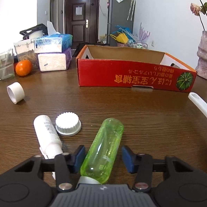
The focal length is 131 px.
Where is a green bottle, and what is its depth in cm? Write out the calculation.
Pixel: (103, 148)
Edge pixels: (89, 149), (115, 157)
Apparent size = √((115 - 89)² + (157 - 149)²) = 27 px
Actual size ≈ 2.9 cm
Distance = focal length · actual size / apparent size = 131 · 2.9 / 27 = 14.1 cm
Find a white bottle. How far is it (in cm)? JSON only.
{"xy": [47, 132], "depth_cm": 15.9}
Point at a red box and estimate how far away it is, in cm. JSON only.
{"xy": [133, 75], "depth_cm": 29.6}
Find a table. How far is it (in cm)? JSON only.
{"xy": [139, 113], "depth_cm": 24.2}
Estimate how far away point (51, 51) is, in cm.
36.4
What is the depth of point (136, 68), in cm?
28.4
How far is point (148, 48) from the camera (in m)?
1.769
